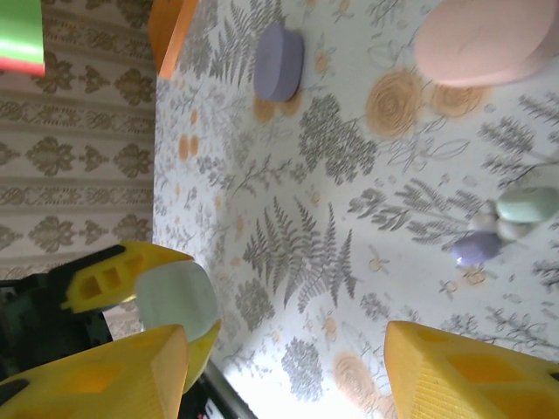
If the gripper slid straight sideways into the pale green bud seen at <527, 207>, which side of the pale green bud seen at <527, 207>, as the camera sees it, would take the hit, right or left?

Left

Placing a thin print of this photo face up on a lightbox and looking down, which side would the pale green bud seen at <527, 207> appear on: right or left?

Right

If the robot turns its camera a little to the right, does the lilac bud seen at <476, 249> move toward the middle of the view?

Yes

